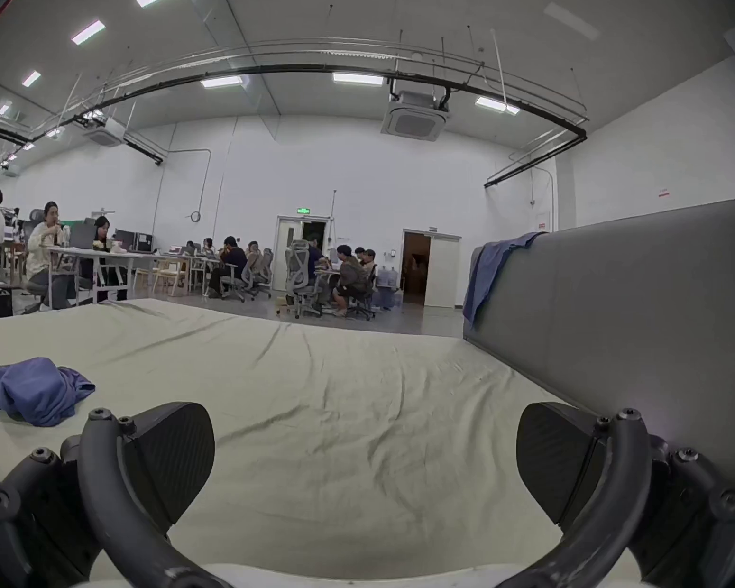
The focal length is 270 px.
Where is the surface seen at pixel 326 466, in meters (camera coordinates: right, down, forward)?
(-0.064, 0.276, 0.373)

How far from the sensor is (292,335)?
3.762 ft

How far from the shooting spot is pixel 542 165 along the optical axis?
6528 mm

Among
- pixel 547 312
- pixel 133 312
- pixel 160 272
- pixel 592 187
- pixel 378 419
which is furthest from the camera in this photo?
pixel 592 187

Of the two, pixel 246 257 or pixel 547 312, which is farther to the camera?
pixel 246 257

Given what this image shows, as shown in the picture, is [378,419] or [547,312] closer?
[378,419]

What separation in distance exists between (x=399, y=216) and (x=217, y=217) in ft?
17.245

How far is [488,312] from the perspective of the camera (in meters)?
1.123

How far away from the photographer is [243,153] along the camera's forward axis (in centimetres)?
673.0

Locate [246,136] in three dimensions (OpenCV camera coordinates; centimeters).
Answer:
(-368.7, -471.9, 668.0)

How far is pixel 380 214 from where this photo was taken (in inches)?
281.31

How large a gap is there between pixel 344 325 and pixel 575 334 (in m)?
3.535

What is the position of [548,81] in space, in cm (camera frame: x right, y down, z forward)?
(369.7, -416.4, 343.0)

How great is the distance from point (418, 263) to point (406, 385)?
7.088 m

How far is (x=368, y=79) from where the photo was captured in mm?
4852

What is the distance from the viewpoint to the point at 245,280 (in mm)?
4694

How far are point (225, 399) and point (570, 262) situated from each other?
974 mm

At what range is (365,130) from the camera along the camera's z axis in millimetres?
6890

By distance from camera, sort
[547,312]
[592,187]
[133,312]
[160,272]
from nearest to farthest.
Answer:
[547,312] → [133,312] → [160,272] → [592,187]

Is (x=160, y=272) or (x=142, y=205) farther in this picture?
(x=142, y=205)

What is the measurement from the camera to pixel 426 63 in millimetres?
3111

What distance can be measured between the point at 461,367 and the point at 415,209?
6857 mm

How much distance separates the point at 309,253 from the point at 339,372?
346.4 cm
